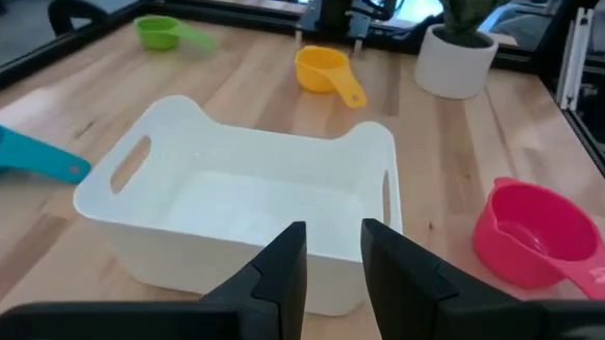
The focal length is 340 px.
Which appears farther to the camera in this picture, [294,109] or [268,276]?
[294,109]

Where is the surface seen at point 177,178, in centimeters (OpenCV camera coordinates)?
(-12.0, 0.8, 32.3)

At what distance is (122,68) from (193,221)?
382mm

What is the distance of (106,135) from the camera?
1.351ft

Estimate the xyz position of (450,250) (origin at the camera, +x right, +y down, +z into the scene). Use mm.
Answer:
(138, 75, 313)

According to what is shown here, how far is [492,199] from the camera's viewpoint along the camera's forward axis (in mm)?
293

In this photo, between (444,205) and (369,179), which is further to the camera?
(444,205)

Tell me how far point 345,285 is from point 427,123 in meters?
0.345

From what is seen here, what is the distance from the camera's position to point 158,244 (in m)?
0.210

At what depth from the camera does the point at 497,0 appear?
495mm

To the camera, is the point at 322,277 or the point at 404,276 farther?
the point at 322,277

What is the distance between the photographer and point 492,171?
0.410 meters

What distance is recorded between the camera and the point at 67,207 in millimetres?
318

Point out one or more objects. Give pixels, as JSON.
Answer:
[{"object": "yellow plastic cup", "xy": [323, 70]}]

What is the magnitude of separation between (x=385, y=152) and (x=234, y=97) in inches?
11.72

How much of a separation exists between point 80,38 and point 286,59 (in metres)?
0.361

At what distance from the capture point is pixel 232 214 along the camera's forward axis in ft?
1.065

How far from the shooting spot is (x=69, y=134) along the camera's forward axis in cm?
40.7
